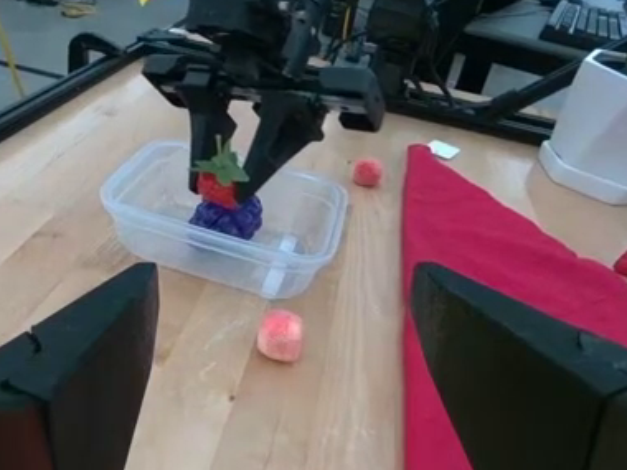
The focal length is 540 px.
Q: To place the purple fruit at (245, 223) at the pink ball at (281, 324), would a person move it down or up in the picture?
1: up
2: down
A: 2
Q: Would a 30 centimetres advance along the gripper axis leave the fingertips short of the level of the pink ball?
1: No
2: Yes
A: 1
